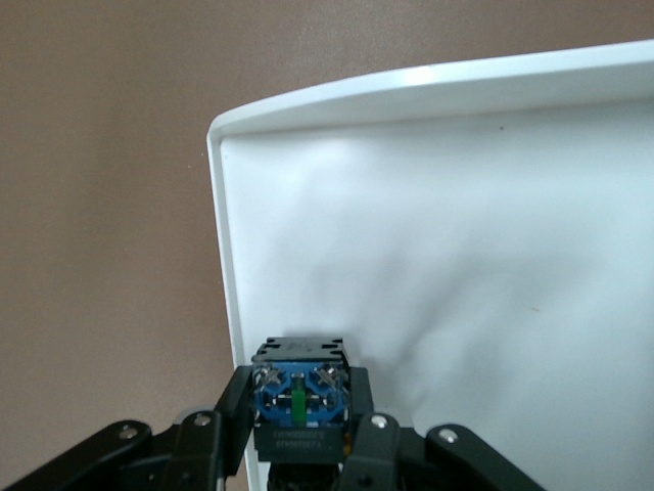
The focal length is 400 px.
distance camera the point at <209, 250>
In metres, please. 0.267
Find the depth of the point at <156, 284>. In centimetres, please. 27.8
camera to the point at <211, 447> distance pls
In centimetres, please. 10.0
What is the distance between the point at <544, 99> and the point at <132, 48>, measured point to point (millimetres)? 239
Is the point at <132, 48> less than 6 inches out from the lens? No.
